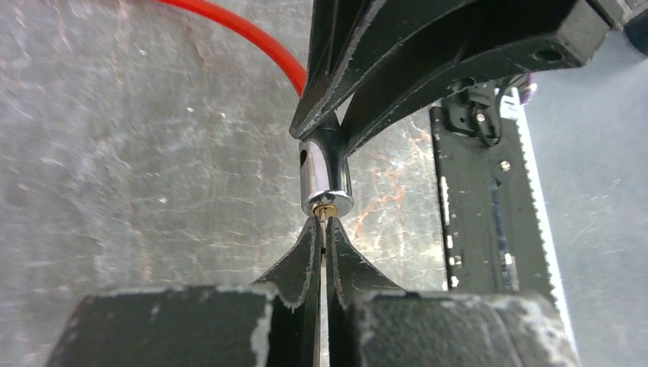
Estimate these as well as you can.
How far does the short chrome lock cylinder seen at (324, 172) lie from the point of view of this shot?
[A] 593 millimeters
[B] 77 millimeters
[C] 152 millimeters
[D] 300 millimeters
[C] 152 millimeters
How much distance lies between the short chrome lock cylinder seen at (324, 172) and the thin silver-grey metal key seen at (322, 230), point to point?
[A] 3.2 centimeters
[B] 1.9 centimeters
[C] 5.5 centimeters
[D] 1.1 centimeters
[A] 3.2 centimeters
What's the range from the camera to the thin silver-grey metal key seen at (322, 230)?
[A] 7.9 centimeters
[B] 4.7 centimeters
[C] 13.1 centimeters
[C] 13.1 centimeters
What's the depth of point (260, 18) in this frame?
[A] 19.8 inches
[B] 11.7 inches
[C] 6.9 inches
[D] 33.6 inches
[B] 11.7 inches
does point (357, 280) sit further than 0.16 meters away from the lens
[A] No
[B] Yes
[A] No
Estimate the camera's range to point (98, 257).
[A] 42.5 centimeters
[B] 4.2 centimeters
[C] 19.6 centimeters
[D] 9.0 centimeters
[C] 19.6 centimeters
